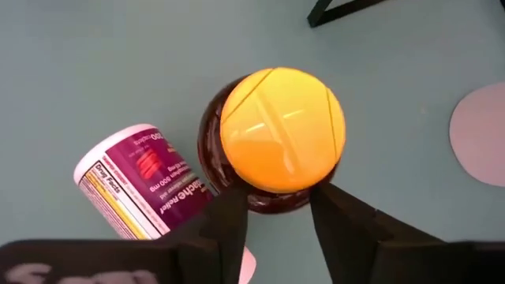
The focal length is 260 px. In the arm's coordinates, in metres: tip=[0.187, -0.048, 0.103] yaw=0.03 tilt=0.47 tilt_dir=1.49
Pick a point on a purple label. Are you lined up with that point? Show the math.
Purple label: at (142, 189)
Going straight down, the gripper lands at: (278, 186)
Gap right in the image ≈ -0.075 m
Gap up in the image ≈ -0.005 m
Image right, in the arm's axes = (cos(yaw), sin(yaw)) = (cos(0.03), sin(0.03)) = (1.000, 0.030)
Image up, in the arm's axes = (-sin(yaw), cos(yaw)) = (-0.030, 1.000)
Move = gap right * image right + gap up * image up = -0.075 * (1.000, 0.030) + (-0.005) * (-0.030, 1.000) = (-0.075, -0.007) m
New position = tip + move = (0.187, -0.048) + (-0.075, -0.007) = (0.112, -0.055) m
Length of the move = sqrt((-0.075)^2 + (-0.007)^2) = 0.075 m
Lined up (within 0.02 m)? 0.075 >= 0.02, so no
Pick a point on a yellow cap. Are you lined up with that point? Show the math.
Yellow cap: at (282, 129)
Going straight down, the gripper lands at: (278, 186)
Gap right in the image ≈ -0.002 m
Gap up in the image ≈ 0.020 m
Image right, in the arm's axes = (cos(yaw), sin(yaw)) = (cos(0.03), sin(0.03)) = (1.000, 0.030)
Image up, in the arm's axes = (-sin(yaw), cos(yaw)) = (-0.030, 1.000)
Move = gap right * image right + gap up * image up = -0.002 * (1.000, 0.030) + 0.020 * (-0.030, 1.000) = (-0.003, 0.020) m
New position = tip + move = (0.187, -0.048) + (-0.003, 0.020) = (0.184, -0.028) m
Length of the move = sqrt((-0.003)^2 + 0.020^2) = 0.02022 m
Lined up (within 0.02 m)? 0.02022 >= 0.02, so no
